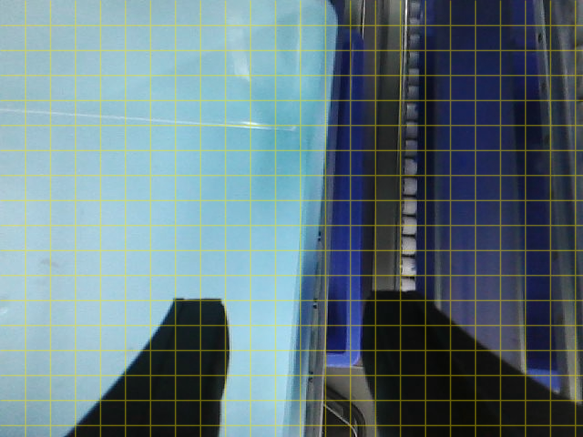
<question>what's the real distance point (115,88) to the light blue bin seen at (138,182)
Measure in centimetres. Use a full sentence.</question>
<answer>The real-world distance between point (115,88) and the light blue bin seen at (138,182) is approximately 5.0 cm.</answer>
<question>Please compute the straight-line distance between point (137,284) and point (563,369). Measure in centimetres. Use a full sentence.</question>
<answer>The Euclidean distance from point (137,284) to point (563,369) measures 21.6 cm.</answer>
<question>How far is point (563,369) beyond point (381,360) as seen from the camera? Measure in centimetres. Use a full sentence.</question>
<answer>Along the optical axis, point (563,369) lies beyond point (381,360) by 12.7 cm.</answer>
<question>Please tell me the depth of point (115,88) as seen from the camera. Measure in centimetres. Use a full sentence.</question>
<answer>In camera coordinates, point (115,88) has a depth of 23.2 cm.</answer>
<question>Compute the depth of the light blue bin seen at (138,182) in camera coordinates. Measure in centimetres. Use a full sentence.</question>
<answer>From the lens, the light blue bin seen at (138,182) is about 22.8 cm away.</answer>
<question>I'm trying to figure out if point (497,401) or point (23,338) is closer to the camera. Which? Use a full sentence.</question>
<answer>Between point (497,401) and point (23,338), the one more in the foreground is point (497,401).</answer>
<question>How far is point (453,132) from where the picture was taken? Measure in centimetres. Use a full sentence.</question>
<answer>In camera coordinates, point (453,132) has a depth of 23.2 cm.</answer>
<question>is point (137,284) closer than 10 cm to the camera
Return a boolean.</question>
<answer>False</answer>
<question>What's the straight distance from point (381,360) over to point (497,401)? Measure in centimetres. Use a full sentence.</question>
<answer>Point (381,360) and point (497,401) are 2.8 cm apart.</answer>
